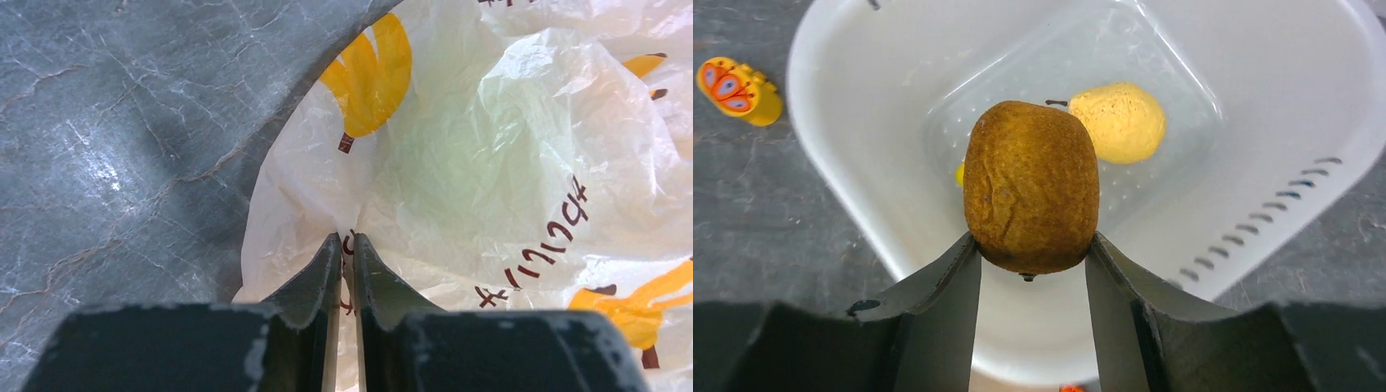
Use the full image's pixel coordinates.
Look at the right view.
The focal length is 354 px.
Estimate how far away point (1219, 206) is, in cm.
26.7
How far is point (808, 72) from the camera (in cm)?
21.0
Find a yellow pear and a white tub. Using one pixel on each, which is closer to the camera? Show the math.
Yellow pear: at (1118, 121), depth ≈ 29.4 cm
White tub: at (849, 196), depth ≈ 20.8 cm
Comparison: 20.8 < 29.4
Answer: white tub
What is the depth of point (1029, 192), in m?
0.117
